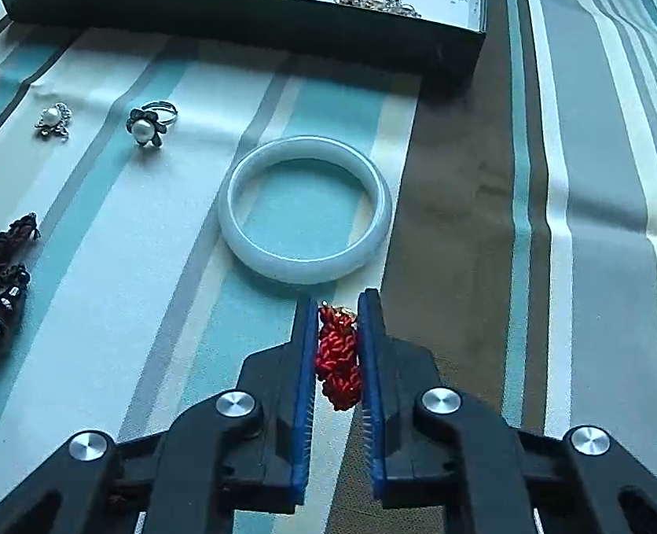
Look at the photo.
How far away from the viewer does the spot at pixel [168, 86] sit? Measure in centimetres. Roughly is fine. about 23 cm
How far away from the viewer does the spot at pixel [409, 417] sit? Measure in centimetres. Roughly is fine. about 8 cm
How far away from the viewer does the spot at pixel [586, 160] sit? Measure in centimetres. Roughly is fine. about 22 cm
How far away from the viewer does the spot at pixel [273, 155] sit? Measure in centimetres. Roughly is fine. about 21 cm
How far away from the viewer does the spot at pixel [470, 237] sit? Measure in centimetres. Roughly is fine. about 19 cm
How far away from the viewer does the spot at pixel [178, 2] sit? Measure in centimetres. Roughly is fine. about 23 cm
